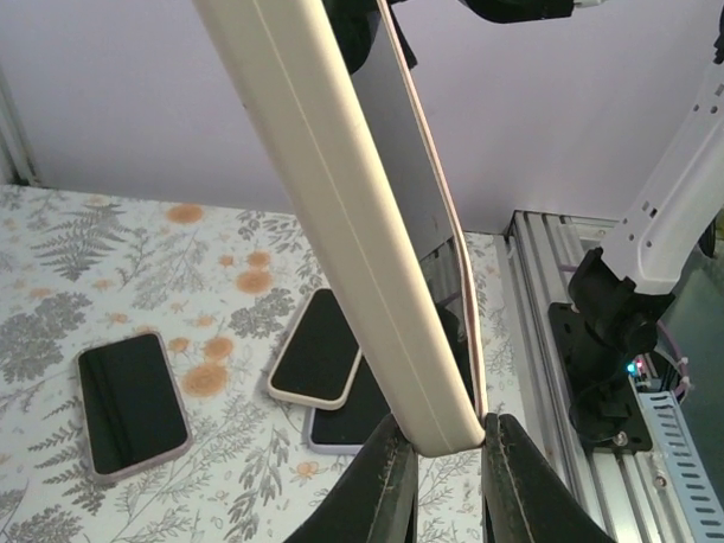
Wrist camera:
> Report fingertip-to-phone at (136, 427) range.
1) 88.2 centimetres 2) 44.5 centimetres
2
